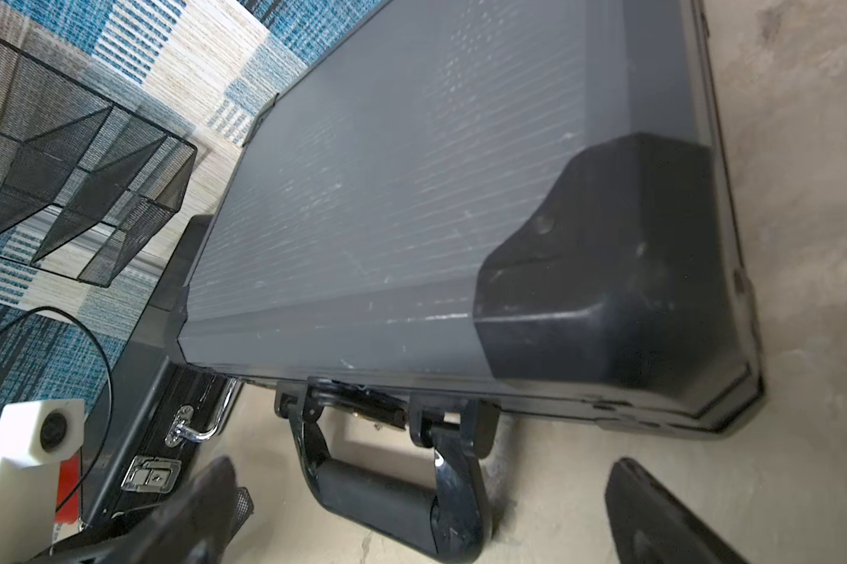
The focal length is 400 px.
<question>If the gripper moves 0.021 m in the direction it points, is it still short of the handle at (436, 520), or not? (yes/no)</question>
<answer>yes</answer>
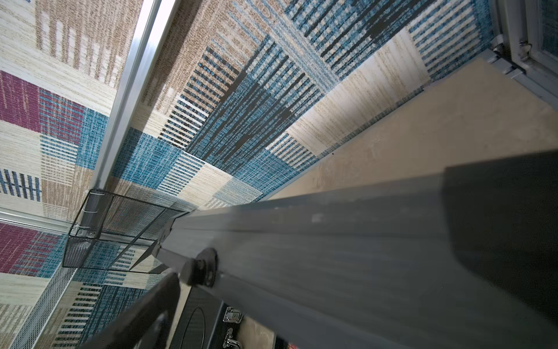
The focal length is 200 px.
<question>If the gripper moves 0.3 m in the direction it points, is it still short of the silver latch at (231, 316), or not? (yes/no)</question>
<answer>no</answer>
